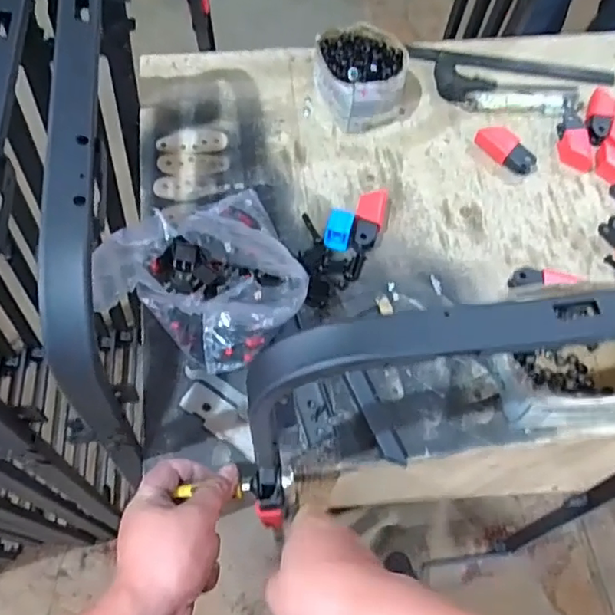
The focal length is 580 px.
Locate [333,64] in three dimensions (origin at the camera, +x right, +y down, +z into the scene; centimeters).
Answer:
(3.6, -33.3, 79.8)

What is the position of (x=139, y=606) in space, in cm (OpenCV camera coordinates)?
(-10.8, 19.3, 37.6)

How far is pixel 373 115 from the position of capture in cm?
80.9

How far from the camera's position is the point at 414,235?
2.490 ft

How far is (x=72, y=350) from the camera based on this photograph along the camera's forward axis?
1.211 ft

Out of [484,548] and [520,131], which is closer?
[520,131]

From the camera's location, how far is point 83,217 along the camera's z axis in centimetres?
37.9

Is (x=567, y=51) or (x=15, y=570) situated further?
(x=15, y=570)

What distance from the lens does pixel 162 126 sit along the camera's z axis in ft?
2.673

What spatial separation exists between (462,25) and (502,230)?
0.599m

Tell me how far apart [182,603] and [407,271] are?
46.6 centimetres

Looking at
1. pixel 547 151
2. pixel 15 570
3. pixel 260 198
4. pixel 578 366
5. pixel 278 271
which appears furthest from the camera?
pixel 15 570

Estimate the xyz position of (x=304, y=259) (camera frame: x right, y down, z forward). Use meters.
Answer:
(-0.004, -0.059, 0.720)

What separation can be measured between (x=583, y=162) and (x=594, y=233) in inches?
4.96

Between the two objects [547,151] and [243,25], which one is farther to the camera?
[243,25]

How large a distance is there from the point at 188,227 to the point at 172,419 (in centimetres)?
21.2

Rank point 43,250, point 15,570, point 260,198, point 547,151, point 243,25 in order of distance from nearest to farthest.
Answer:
1. point 43,250
2. point 260,198
3. point 547,151
4. point 15,570
5. point 243,25

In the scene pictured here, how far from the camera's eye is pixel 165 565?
396 millimetres

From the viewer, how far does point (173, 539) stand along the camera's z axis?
403mm

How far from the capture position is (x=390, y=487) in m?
1.144

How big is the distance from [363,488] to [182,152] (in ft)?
2.429

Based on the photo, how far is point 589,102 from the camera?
2.908 ft

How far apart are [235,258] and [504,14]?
29.09 inches
